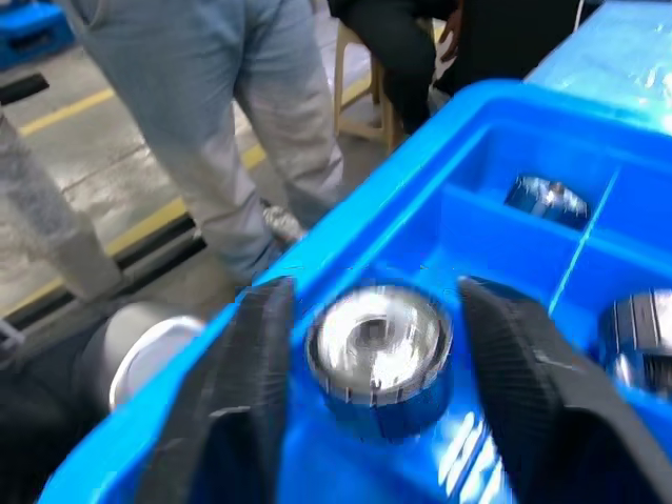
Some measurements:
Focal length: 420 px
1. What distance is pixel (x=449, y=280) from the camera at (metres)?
0.171 m.
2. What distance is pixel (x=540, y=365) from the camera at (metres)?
0.065 m.
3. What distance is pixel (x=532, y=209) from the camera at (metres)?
0.173 m.
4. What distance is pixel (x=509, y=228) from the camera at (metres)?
0.158 m.
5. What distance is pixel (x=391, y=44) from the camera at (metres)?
0.888 m.
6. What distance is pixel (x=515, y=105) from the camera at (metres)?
0.181 m.
